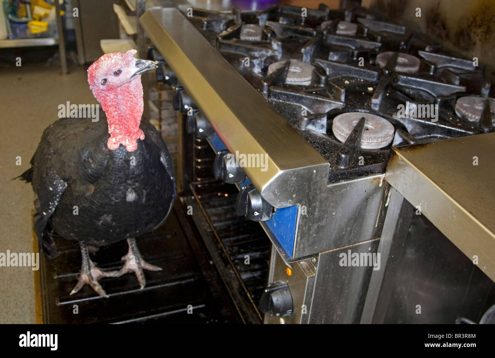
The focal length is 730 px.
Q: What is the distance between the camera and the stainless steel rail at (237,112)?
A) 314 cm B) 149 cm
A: B) 149 cm
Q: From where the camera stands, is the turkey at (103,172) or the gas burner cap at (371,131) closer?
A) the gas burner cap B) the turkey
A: A) the gas burner cap
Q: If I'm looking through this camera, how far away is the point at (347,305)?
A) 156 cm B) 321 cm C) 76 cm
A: A) 156 cm
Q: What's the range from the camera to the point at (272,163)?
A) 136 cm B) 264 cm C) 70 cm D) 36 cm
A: A) 136 cm
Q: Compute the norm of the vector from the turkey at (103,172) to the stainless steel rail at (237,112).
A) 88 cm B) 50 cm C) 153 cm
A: B) 50 cm
